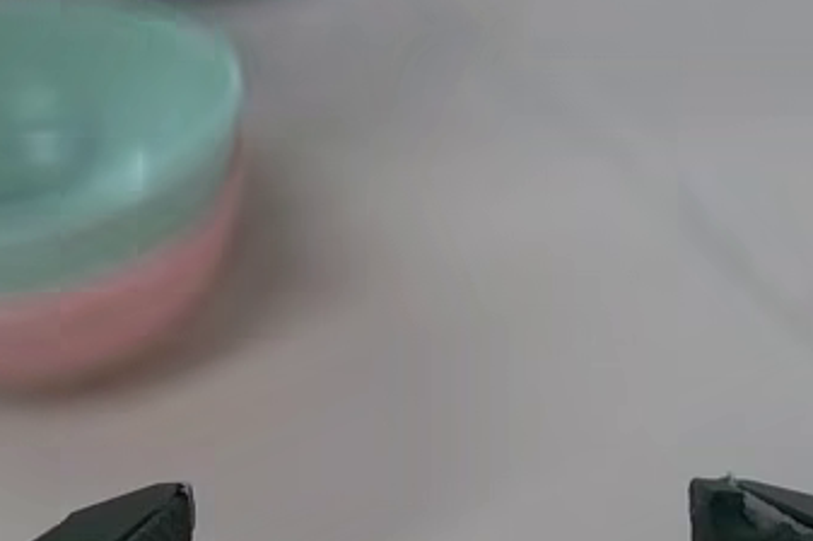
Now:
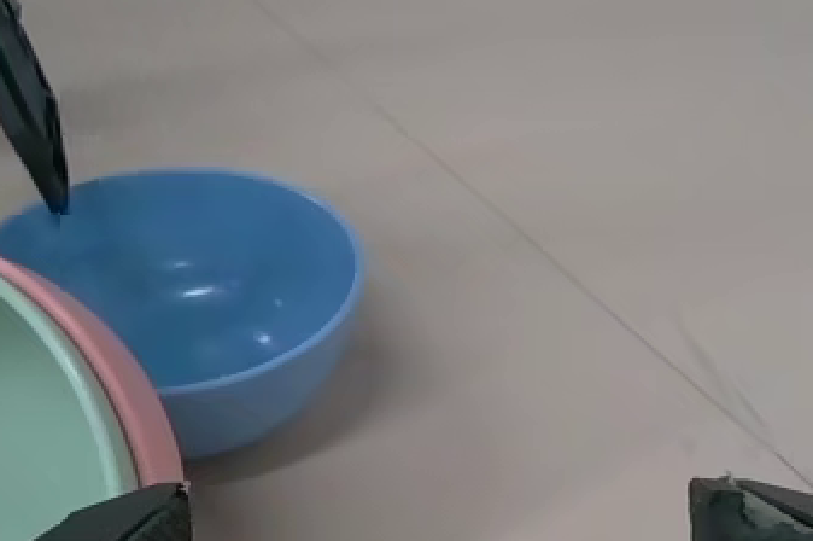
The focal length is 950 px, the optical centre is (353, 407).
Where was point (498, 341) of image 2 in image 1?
[464, 183]
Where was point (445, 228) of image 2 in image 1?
[409, 66]
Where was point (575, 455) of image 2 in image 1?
[542, 297]
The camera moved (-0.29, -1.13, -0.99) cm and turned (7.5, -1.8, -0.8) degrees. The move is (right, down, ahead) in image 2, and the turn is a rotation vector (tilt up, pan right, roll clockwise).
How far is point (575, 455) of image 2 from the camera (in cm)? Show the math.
Match in image 1: (542, 297)
Lens distortion: small
Corrected for the turn = (542, 297) rotated by (-7.5, 1.8, 0.8) degrees = (573, 424)
Parallax in y = 424 − 455 = -31 px
Pixels from centre = 424 − 407 = 17 px
Depth = (focal length × move down − pixels from centre × move ahead) / parallax = (950 × (-1.13) − 17 × (-0.99)) / (-31) = (-1073.5 − (-16.83)) / (-31) = -1056.67 / (-31) = 34.1 cm
